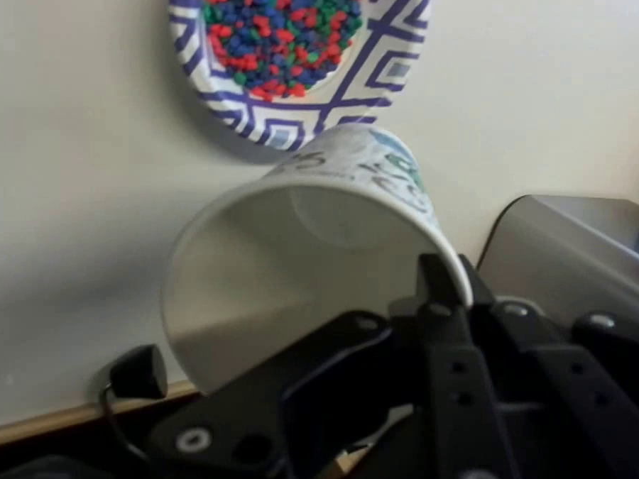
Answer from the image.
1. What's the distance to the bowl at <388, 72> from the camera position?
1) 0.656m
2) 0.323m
2) 0.323m
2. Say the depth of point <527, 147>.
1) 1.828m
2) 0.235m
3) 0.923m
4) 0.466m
4) 0.466m
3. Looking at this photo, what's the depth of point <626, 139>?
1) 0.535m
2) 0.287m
1) 0.535m
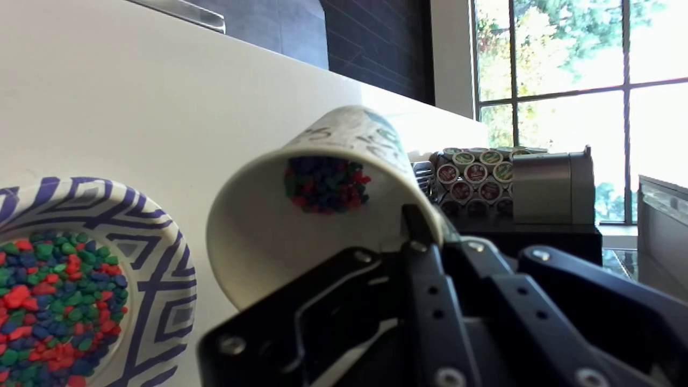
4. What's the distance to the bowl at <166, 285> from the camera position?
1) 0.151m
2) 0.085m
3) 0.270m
3) 0.270m
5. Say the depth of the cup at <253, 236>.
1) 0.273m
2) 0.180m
2) 0.180m
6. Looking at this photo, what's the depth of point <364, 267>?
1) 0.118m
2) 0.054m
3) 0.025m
1) 0.118m
